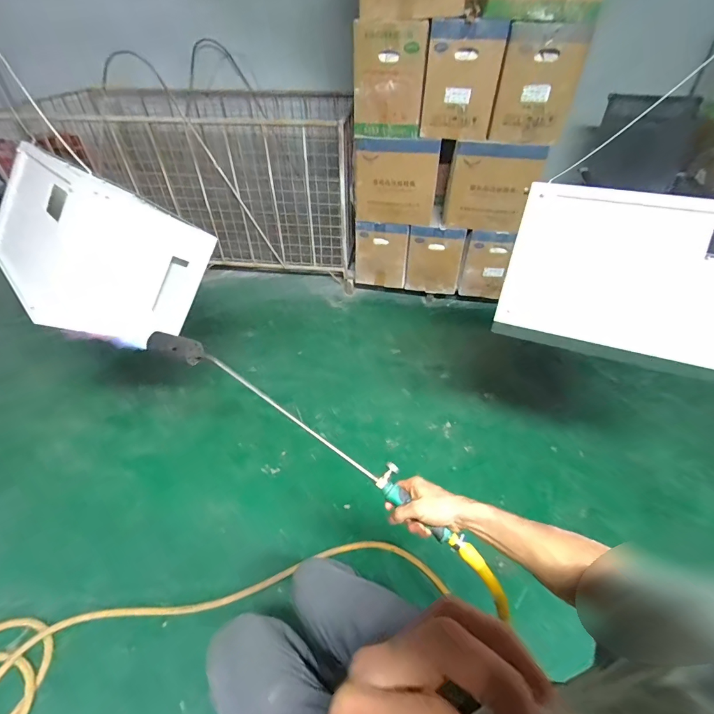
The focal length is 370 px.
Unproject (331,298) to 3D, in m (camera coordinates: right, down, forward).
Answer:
(-0.158, -0.358, 2.262)

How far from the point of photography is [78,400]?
156.9 centimetres

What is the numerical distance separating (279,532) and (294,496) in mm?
121

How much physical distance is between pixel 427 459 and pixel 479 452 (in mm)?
201

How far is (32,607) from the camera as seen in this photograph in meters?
1.11

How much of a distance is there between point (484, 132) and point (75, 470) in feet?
6.92

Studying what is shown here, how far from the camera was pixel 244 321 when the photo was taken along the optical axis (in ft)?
7.09

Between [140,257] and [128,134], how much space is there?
1.52 metres

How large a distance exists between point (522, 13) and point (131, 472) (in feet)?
7.25

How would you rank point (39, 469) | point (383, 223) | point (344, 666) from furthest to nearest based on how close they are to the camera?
point (383, 223)
point (39, 469)
point (344, 666)

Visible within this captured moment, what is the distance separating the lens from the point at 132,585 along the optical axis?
115.8 centimetres

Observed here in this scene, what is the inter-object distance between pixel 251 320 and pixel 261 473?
1.05 m

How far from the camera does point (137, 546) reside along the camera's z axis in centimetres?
125.2

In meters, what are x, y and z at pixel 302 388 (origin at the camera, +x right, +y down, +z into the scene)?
(-0.234, 0.135, 1.583)

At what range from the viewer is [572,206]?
2.679ft

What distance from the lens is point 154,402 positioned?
1530mm

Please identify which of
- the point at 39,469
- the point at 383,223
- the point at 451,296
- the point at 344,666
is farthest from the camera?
the point at 451,296

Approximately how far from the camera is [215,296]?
95.21 inches

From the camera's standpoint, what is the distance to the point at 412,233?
1837 mm

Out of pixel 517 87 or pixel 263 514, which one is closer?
pixel 263 514

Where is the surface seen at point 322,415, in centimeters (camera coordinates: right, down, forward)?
(-14.2, 24.2, 153.3)

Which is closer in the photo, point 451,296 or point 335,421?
point 335,421

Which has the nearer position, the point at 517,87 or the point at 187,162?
the point at 517,87
